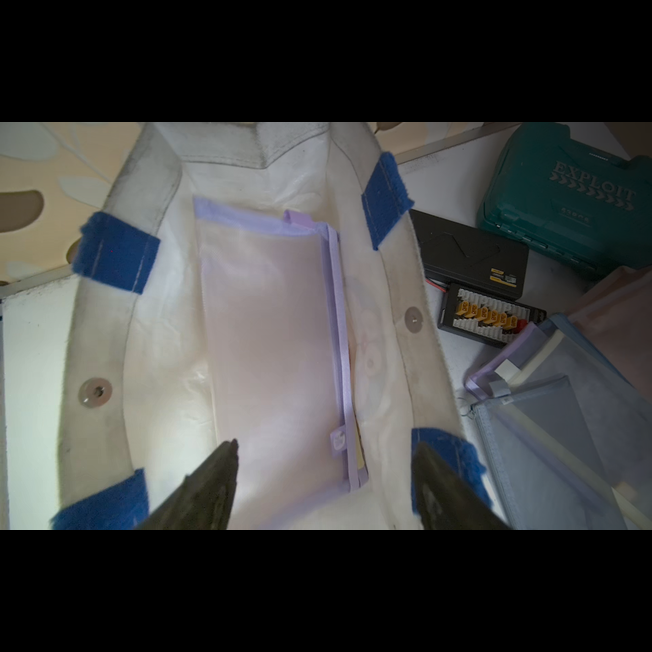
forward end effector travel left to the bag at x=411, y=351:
4.8 cm
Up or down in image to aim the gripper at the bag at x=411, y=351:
up
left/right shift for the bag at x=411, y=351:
right by 4.9 cm
